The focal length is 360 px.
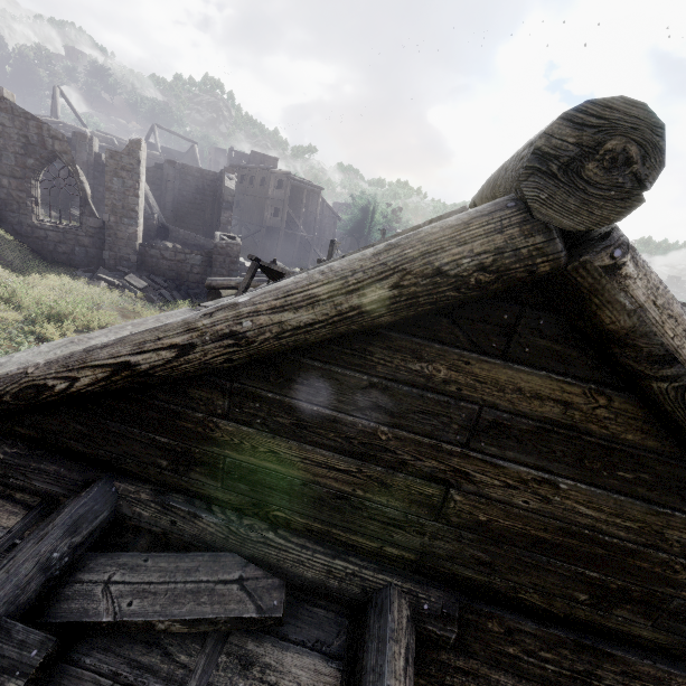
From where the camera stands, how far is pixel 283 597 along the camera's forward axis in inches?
85.9

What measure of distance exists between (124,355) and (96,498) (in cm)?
120

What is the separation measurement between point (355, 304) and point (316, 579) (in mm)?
1979

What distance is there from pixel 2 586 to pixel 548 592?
10.9 ft

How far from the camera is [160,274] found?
1823 cm

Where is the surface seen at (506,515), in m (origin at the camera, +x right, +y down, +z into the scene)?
(1.02, 1.07, 2.22)

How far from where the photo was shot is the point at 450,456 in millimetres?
2155

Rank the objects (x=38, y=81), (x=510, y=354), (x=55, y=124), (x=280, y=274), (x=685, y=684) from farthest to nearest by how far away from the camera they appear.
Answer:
(x=38, y=81) → (x=55, y=124) → (x=280, y=274) → (x=685, y=684) → (x=510, y=354)

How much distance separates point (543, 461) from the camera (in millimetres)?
2044

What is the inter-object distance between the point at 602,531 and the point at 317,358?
6.52 ft

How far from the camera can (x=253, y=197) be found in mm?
38825

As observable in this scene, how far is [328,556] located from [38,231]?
20.1 meters

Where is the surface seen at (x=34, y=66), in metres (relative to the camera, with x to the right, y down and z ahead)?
(-53.36, -47.83, 62.28)

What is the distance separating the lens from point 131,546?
257 cm

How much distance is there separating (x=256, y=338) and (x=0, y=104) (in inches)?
795

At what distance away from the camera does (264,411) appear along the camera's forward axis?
2.32 m

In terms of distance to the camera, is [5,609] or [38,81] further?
[38,81]

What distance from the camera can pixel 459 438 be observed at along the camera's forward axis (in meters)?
2.10

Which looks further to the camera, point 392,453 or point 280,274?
point 280,274

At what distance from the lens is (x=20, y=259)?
47.2 feet

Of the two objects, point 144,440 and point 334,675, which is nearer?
point 334,675

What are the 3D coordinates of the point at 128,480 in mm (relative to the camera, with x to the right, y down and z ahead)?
(-1644, 1052, 2775)

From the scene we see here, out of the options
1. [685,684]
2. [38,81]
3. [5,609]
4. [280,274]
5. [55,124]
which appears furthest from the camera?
[38,81]
